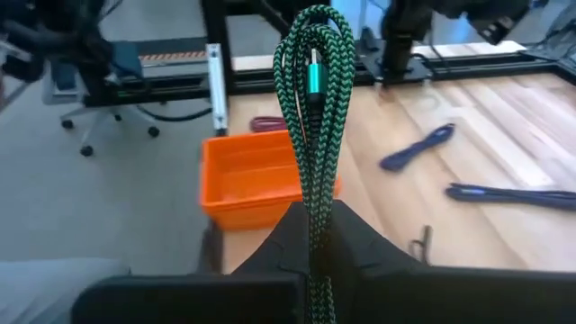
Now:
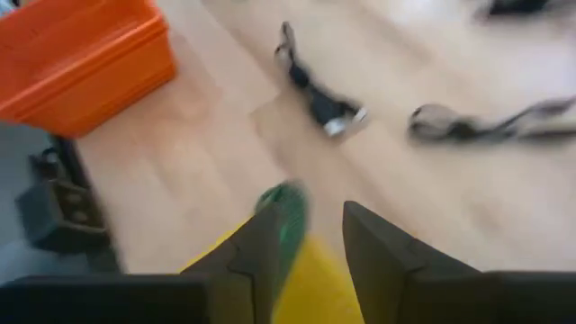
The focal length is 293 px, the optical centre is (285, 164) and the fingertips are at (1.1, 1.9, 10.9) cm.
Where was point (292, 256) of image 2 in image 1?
out of view
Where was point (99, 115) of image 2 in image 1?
[249, 225]
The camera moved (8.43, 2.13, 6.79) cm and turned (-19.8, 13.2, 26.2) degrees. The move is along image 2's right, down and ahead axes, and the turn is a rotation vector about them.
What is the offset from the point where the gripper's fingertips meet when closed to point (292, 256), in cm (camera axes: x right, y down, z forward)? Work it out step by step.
Same point in image 1: out of view, so can't triangulate
Depth by eye ≈ 14.5 cm
Right of the camera = (x − centre x) × depth ÷ focal length = (292 − 285) × 14.5 ÷ 293 = 0.3 cm
Down from the camera = (y − centre y) × depth ÷ focal length = (256 − 164) × 14.5 ÷ 293 = 4.6 cm
Offset = (right, down, depth) − fingertips = (0.3, 4.6, 14.5) − (1.1, 1.9, 10.9) = (-0.8, 2.7, 3.6) cm
Between the fingers? no
